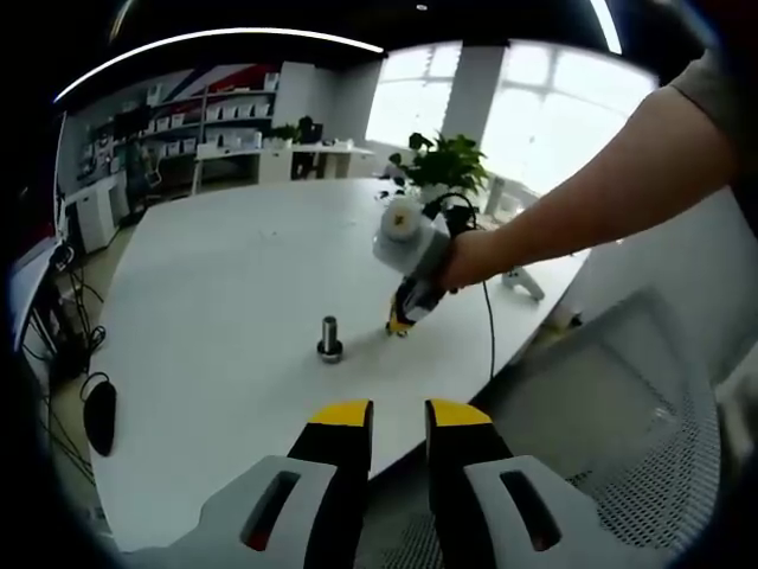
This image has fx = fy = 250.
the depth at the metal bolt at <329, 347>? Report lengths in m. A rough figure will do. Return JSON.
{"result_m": 0.32}

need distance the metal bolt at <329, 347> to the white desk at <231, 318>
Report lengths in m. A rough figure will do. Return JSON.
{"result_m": 0.18}

